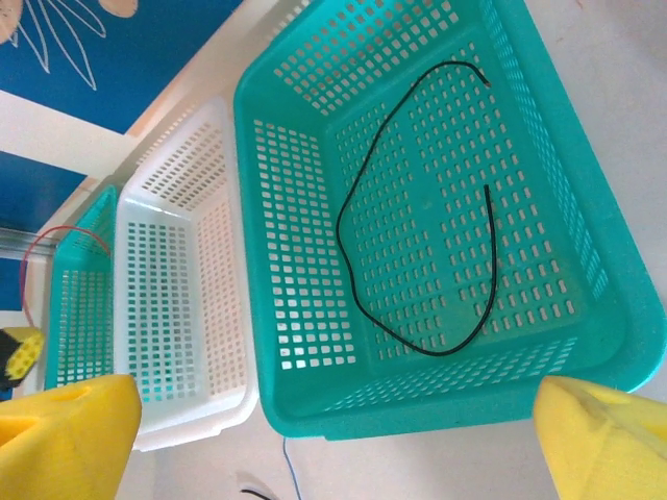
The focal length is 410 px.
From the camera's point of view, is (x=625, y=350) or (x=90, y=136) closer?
(x=625, y=350)

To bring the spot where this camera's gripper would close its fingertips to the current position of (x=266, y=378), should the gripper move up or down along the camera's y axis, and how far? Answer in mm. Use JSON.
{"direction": "down", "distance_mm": 67}

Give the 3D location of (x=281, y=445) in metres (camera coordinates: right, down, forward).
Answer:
(-0.053, 0.210, 0.438)

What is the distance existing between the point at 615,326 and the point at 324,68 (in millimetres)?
336

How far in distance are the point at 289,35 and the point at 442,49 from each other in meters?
0.144

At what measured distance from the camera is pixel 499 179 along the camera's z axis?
0.327 m

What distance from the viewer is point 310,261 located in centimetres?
39.0

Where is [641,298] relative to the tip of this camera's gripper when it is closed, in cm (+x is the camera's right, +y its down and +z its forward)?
(13.2, -1.3, 8.0)

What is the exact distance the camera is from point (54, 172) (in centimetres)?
61.1

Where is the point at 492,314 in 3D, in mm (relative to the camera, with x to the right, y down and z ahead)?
(124, 49, 313)

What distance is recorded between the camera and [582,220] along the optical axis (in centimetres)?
20.7

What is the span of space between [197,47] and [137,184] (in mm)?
216

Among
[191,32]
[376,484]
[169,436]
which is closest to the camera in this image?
[376,484]

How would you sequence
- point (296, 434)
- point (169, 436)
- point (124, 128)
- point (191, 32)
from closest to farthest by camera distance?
point (296, 434)
point (169, 436)
point (191, 32)
point (124, 128)

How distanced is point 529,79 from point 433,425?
0.201 metres

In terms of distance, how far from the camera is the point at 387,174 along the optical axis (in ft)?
1.320

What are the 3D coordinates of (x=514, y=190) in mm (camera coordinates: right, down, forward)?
(143, -47, 318)

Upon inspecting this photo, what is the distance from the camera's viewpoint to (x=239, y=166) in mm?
392

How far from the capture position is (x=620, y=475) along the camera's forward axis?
0.223 feet

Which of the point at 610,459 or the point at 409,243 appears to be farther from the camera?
the point at 409,243

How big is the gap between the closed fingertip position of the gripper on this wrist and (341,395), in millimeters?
246

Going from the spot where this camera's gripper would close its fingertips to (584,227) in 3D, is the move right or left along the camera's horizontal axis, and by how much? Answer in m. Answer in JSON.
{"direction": "right", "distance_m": 0.130}

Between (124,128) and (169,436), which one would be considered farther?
(124,128)

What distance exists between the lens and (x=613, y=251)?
0.184 m

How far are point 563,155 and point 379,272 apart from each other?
209mm

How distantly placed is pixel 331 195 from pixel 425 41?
0.173 metres

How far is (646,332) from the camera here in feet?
0.559
